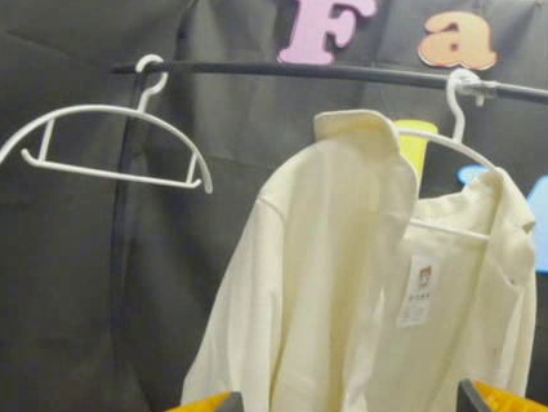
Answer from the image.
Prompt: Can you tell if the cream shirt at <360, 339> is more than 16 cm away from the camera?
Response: Yes

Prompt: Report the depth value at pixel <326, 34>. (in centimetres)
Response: Around 137.2 cm

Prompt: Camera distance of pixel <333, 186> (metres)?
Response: Around 0.382 m

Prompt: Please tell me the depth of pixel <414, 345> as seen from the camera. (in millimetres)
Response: Around 486 mm

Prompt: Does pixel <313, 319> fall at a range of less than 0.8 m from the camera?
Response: Yes

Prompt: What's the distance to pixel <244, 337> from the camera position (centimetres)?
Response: Around 33.2 cm

